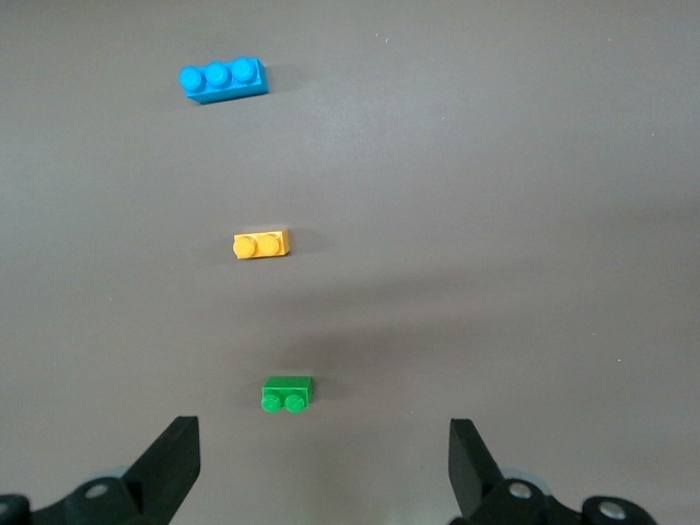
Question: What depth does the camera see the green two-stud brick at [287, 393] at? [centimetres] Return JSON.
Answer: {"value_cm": 57.6}

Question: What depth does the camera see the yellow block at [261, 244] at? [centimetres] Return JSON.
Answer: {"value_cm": 53.5}

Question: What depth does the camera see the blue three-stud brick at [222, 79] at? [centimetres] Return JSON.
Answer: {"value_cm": 49.9}

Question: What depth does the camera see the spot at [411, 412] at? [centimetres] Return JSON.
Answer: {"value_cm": 61.7}

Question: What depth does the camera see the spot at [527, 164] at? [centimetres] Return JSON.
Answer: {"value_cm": 55.0}

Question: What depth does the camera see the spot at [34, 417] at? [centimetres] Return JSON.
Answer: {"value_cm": 63.6}

